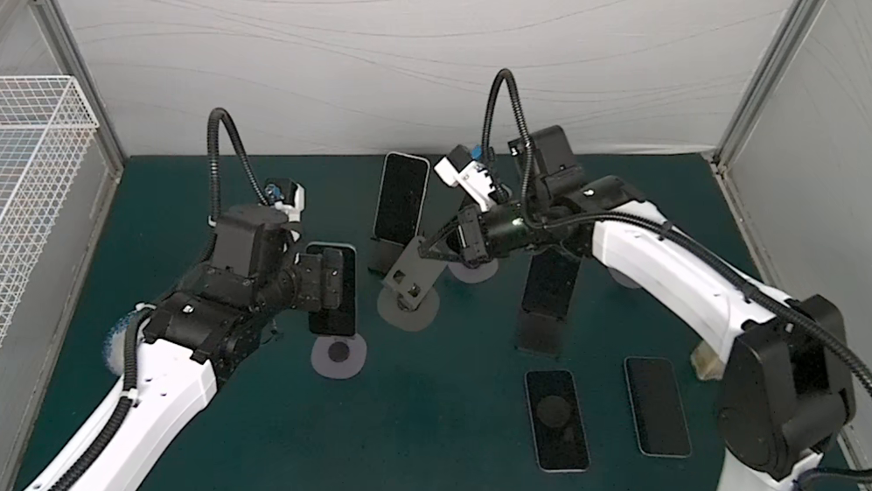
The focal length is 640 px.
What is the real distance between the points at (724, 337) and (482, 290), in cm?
57.5
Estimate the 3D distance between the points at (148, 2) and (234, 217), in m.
0.595
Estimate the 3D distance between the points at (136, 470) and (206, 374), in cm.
8.7
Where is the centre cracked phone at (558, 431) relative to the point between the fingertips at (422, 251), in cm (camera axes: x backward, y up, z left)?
-7.3, -25.7, -19.5
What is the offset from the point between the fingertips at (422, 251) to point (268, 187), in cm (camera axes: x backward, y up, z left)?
14.6, 7.6, 16.9
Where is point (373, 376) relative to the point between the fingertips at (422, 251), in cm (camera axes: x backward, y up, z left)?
-12.3, -19.3, 6.8
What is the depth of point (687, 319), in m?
0.572
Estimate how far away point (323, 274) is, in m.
0.727
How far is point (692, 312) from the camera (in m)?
0.559
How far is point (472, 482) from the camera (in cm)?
85.6
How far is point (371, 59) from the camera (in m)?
1.118
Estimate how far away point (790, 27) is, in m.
1.039
